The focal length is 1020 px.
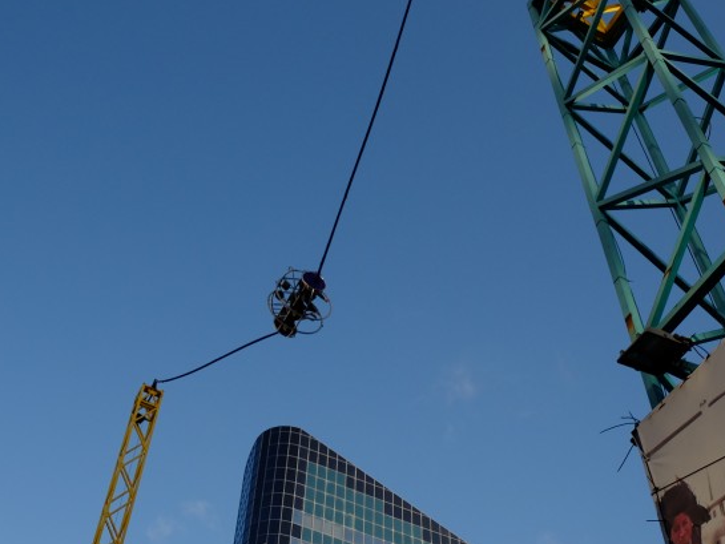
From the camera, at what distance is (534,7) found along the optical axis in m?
32.1

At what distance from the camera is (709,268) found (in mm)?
20469

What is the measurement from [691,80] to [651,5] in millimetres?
3986

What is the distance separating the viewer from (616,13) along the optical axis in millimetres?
30608

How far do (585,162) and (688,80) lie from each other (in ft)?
10.9

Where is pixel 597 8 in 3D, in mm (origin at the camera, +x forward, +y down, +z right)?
(28631, -7391, 6583)

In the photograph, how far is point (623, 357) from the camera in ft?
68.2

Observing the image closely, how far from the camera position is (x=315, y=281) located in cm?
3898

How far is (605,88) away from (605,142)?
193cm

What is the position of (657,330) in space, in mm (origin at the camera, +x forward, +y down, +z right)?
(20153, 1119, 5712)

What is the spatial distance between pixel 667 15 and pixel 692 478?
14.6m

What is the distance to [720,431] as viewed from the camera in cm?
1762

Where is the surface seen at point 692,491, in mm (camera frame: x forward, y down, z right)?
(17768, 3705, 5578)

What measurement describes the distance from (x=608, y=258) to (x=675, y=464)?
6434 mm

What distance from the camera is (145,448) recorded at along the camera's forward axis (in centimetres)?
4496

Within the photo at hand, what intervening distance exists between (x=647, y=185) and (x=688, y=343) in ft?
14.8

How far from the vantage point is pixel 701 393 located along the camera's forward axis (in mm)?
18376

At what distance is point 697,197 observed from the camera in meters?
21.5
